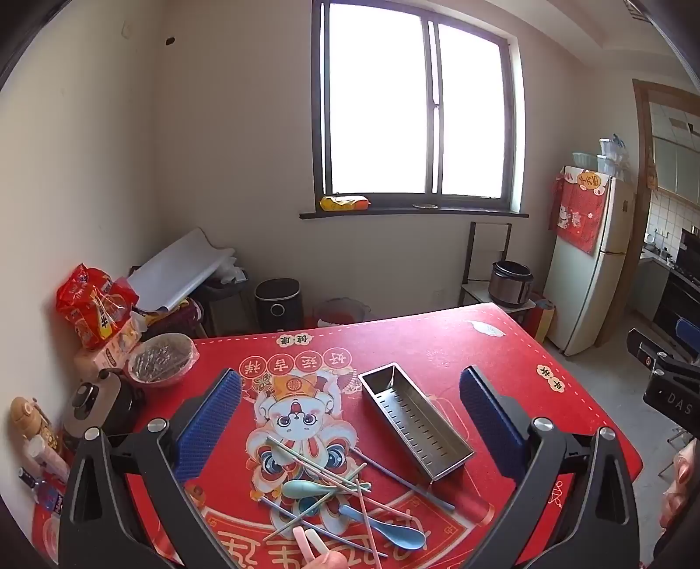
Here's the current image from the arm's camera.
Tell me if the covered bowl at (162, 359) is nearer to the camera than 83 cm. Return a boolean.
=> true
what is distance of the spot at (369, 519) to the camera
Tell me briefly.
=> It's 29.3 cm away.
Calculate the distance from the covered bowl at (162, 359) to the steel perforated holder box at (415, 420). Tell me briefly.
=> About 60.7 cm apart.
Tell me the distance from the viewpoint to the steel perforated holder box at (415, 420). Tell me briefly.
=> Its depth is about 48.6 cm.
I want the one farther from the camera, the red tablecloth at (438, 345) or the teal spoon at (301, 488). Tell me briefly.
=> The red tablecloth is more distant.
